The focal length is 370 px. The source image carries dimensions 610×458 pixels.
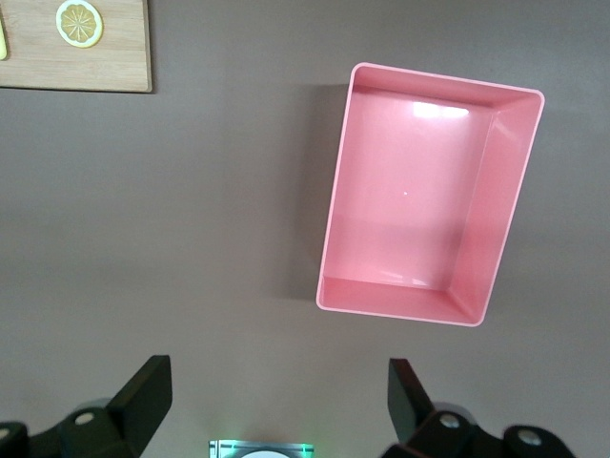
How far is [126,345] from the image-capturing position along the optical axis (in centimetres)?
63.2

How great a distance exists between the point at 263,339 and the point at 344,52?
0.47m

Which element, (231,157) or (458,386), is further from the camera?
(458,386)

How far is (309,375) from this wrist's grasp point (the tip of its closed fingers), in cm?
52.9

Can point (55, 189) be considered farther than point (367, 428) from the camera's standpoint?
No

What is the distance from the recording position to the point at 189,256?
0.59 meters

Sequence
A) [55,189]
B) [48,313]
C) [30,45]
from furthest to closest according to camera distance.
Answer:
[48,313]
[55,189]
[30,45]

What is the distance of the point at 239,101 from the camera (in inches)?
21.10

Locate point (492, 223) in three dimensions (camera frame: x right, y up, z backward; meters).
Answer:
(0.261, 0.010, -0.519)

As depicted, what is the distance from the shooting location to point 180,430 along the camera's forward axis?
67.9cm

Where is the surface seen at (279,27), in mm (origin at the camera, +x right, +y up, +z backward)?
(-39, 284, -512)

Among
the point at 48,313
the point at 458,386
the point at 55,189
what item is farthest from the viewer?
the point at 458,386

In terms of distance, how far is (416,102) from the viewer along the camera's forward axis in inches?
21.24

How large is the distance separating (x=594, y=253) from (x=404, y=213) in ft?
1.07

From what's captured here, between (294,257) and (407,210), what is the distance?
0.19 meters

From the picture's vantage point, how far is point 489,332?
63.7 cm

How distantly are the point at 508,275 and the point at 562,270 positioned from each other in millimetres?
92

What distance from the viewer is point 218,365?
2.119 feet

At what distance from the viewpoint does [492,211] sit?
0.52 meters

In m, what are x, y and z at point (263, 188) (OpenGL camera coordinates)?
(-0.067, 0.065, -0.569)

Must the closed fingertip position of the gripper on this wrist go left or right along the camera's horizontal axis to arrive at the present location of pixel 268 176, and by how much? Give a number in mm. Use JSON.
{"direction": "left", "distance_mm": 49}

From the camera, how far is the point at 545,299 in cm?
62.3

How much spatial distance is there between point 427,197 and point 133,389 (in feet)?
1.73

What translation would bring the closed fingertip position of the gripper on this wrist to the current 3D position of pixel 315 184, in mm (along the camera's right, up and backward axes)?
(22, 130, -404)

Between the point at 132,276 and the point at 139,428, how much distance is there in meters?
0.53

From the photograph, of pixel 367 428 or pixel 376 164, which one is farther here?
pixel 367 428

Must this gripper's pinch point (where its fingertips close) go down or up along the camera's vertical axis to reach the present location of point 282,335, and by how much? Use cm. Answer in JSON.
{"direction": "down", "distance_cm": 12.0}
